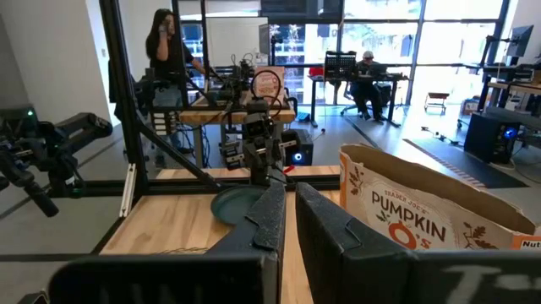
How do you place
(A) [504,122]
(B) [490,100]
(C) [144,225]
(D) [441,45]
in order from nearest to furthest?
(C) [144,225]
(A) [504,122]
(B) [490,100]
(D) [441,45]

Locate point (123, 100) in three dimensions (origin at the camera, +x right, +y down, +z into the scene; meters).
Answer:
(-0.385, -0.139, 0.719)

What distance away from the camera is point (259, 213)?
7.7 cm

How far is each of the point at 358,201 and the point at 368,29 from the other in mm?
4197

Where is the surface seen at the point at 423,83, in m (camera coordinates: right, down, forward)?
(2.331, -1.070, 4.133)

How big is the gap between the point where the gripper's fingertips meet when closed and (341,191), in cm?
32.6

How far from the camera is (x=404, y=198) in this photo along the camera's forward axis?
1.049 ft

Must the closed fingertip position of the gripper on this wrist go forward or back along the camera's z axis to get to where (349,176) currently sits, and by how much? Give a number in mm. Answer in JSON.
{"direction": "forward", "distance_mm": 285}

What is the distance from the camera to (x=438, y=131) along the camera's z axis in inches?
138.22

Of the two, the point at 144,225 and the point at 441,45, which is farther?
the point at 441,45

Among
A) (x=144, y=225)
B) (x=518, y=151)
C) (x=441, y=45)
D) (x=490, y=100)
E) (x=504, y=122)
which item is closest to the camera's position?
(x=144, y=225)

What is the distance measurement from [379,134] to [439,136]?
0.694 metres

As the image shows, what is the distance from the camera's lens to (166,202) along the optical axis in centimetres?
79.5

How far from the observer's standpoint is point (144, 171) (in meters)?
0.800

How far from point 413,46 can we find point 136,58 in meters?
3.910

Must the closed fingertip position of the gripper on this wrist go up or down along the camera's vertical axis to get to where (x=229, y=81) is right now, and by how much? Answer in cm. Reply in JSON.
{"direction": "up", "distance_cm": 42.2}

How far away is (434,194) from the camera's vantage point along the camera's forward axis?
0.285 metres

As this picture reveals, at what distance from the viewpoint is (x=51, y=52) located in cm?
329.8

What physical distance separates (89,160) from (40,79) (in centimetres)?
145.8

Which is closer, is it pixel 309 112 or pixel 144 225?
pixel 144 225

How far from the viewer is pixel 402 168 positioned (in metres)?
0.339

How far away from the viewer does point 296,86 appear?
159.78 inches

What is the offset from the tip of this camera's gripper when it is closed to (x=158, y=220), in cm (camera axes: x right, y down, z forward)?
(-29.9, 15.5, 59.7)

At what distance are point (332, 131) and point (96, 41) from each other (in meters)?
3.175

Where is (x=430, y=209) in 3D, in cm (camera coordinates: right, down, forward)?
(17.1, 5.9, 29.0)

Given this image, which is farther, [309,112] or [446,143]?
[309,112]
